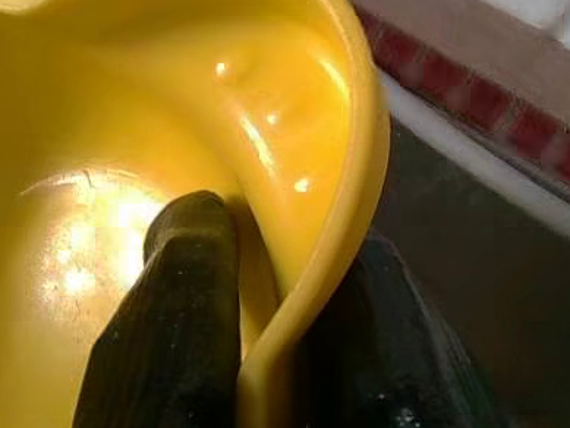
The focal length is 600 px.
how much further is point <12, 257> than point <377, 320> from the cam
About 5.2cm.
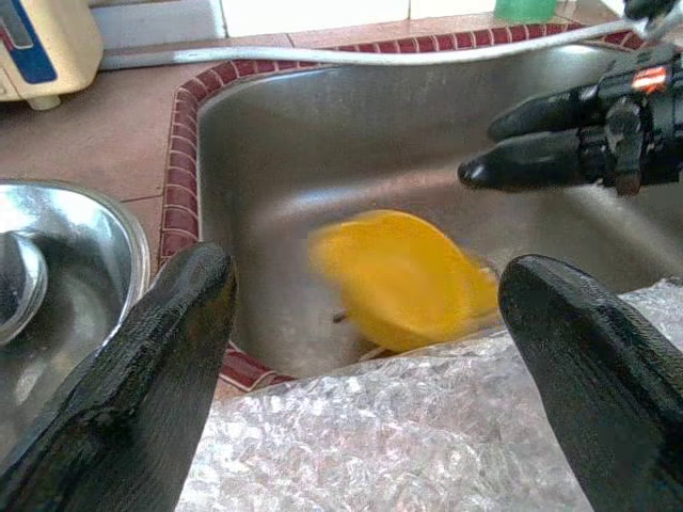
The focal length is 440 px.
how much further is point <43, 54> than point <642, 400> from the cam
About 19.5cm.
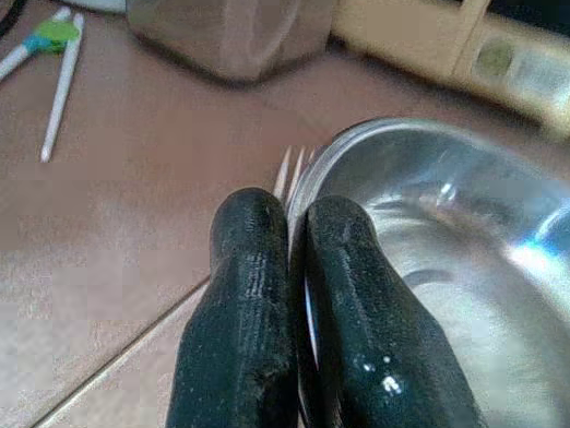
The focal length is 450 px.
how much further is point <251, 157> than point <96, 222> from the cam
About 4.7cm.
